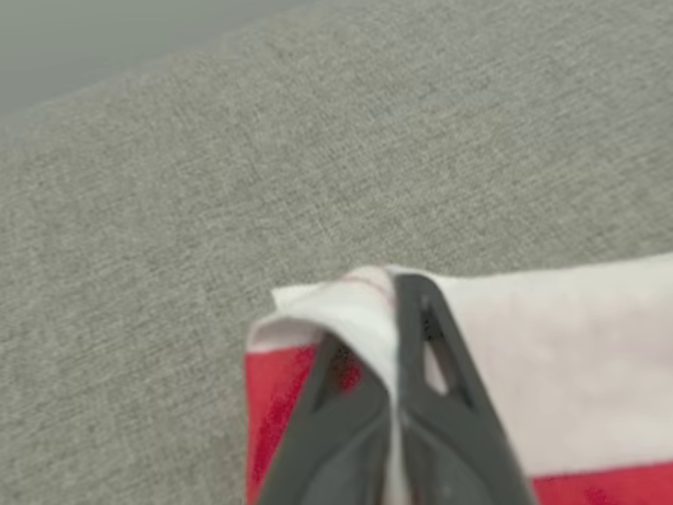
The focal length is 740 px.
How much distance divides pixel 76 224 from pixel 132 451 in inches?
2.35

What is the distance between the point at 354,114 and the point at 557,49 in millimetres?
55

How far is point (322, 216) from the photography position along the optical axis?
158 mm

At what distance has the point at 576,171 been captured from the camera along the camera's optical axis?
0.508 ft

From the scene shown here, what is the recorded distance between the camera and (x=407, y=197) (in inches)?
6.23

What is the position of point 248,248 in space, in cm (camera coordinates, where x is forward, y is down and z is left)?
(15.7, -0.1, 1.8)

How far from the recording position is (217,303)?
0.489 ft

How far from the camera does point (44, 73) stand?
1.573 feet

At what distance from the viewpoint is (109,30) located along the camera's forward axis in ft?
1.567

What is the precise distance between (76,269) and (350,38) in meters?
0.093

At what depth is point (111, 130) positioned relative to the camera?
0.191 m

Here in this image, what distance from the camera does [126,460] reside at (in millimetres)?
132

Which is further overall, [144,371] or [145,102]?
[145,102]

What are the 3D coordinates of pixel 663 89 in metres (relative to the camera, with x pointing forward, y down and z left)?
(0.166, -0.038, -0.077)

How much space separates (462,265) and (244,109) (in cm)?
7.5

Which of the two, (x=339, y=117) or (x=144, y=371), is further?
(x=339, y=117)

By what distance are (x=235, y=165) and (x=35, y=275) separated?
4.8cm

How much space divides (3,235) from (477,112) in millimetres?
111

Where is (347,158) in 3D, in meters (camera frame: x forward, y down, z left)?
(0.169, -0.022, -0.003)

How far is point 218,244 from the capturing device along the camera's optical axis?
15.9cm
